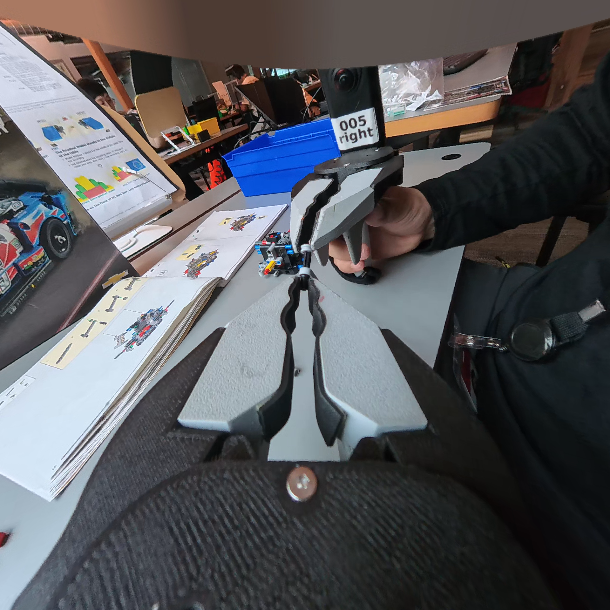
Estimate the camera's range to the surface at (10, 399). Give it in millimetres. Estimated at 290 mm.
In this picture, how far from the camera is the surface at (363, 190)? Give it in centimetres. Depth: 17.1 cm.
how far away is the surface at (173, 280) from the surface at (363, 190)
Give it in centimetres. That's roughly 31.7 cm.
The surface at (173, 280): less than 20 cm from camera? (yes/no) no
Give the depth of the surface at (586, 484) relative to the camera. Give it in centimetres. It's 14.3 cm away.
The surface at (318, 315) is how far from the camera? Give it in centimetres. The surface at (318, 315) sits about 10.5 cm away.
